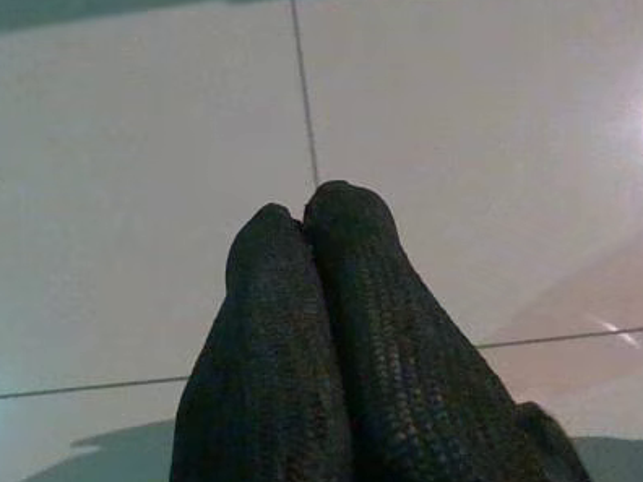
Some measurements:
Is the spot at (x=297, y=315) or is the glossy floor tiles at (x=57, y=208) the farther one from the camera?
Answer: glossy floor tiles at (x=57, y=208)
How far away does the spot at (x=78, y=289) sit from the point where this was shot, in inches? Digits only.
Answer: 25.1
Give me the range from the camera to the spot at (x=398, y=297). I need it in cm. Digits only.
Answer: 7.1
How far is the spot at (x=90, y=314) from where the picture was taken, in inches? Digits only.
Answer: 25.1
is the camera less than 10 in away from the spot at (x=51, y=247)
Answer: nope
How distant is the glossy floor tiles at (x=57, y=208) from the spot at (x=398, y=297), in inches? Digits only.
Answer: 24.9
